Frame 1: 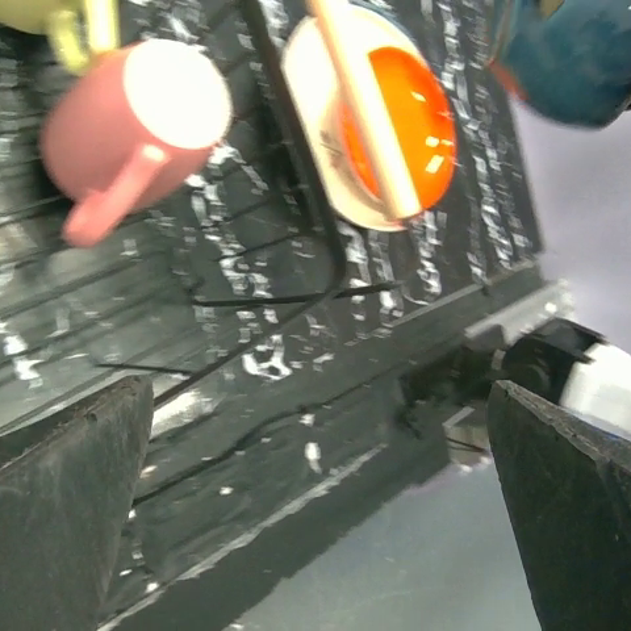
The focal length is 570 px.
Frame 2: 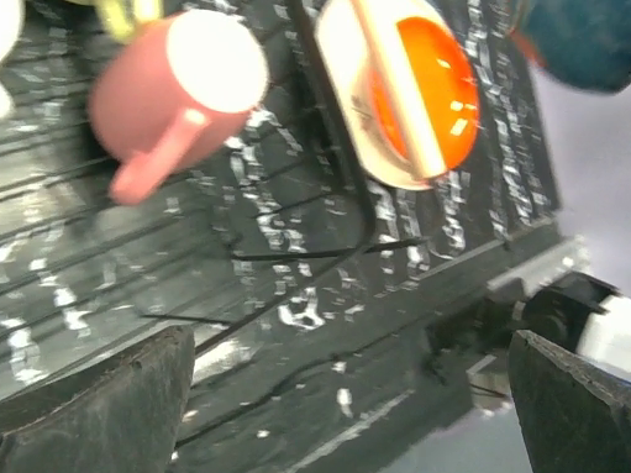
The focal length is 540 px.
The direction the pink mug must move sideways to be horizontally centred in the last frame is right.
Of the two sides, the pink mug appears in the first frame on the left.
